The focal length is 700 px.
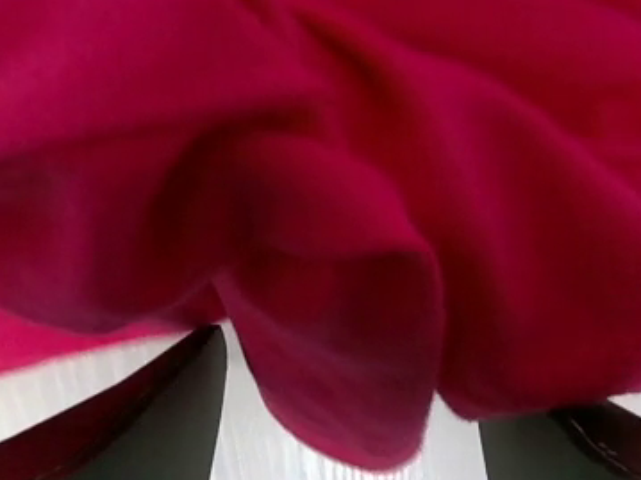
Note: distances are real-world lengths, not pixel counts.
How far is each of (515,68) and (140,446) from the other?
0.078 meters

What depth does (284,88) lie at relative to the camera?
9.7 centimetres

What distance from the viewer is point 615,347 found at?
96mm

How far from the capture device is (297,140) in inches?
3.83

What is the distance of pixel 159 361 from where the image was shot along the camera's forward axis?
4.85 inches

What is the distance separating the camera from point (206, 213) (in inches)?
3.87

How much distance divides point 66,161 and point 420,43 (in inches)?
2.18

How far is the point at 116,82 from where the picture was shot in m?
0.094

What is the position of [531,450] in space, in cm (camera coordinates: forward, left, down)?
(9.9, -3.1, 3.1)

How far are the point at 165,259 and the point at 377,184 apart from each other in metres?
0.032

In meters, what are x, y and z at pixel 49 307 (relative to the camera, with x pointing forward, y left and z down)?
(0.102, 0.039, 0.010)

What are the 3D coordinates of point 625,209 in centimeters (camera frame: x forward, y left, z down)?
(9.6, -4.3, -0.4)

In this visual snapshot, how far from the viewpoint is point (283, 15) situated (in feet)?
0.343

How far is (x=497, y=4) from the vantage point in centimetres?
11.0

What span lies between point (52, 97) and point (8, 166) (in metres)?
0.011

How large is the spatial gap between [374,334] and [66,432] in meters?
0.043

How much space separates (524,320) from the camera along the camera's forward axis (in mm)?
99
